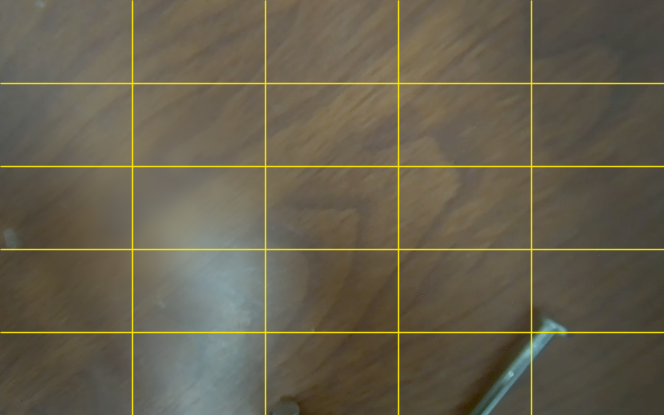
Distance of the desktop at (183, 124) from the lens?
Roughly 78 mm from the viewpoint.
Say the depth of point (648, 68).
Roughly 76 mm from the viewpoint.
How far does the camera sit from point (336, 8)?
I'd estimate 74 mm.
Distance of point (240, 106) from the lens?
Estimated at 77 mm.
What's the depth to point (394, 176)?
About 79 mm.
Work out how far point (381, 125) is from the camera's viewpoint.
I'd say 77 mm.
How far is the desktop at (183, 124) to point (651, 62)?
About 91 mm apart.
